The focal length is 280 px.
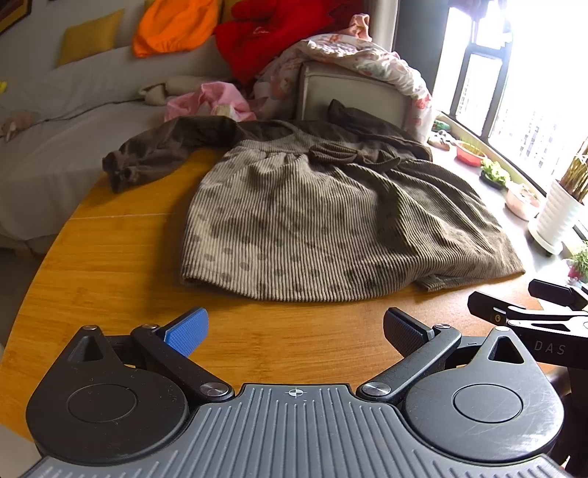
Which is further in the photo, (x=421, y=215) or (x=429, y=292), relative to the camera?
(x=421, y=215)

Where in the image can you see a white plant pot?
(554, 217)

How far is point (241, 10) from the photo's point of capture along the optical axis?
78.8cm

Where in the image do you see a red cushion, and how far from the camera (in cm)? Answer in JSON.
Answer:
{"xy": [272, 33], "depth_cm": 73.1}

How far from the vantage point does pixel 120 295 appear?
0.21m

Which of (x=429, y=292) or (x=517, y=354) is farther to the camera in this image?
(x=429, y=292)

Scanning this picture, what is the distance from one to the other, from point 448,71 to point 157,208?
3793mm

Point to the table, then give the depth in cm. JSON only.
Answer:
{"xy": [110, 257], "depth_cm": 23.6}

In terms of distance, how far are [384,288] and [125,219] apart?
0.29 meters

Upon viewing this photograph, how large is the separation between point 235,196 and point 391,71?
418mm

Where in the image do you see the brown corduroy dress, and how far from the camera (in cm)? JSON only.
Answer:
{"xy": [330, 228], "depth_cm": 28.9}

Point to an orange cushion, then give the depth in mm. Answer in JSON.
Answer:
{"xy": [172, 26], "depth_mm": 797}

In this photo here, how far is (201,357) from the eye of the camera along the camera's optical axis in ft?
0.58

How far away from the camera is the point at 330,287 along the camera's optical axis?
239 millimetres

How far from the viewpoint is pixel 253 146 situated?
386mm

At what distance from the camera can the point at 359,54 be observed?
42.8 centimetres

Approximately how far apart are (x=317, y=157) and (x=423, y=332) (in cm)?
31.6

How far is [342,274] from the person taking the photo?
0.822 feet

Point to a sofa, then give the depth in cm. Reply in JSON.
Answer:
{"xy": [74, 146], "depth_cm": 60.5}

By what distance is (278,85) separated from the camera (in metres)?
0.66

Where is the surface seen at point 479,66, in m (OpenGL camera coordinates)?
(2.027, 1.951, -2.047)

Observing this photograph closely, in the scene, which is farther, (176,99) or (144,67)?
(144,67)

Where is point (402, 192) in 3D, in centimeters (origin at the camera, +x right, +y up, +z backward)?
(12.9, 6.1, -31.3)
